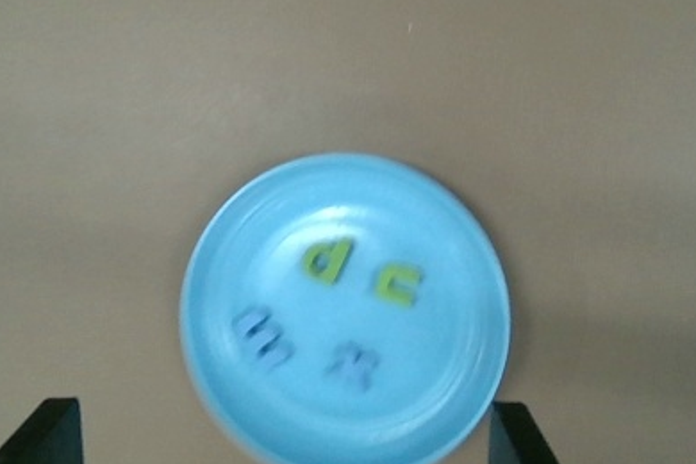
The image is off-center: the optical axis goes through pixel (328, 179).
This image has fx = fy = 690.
Question: The camera defines the axes x forward, y right, z down. What's the position of the small green letter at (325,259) relative to it in m?
Answer: [0.438, -0.002, 0.051]

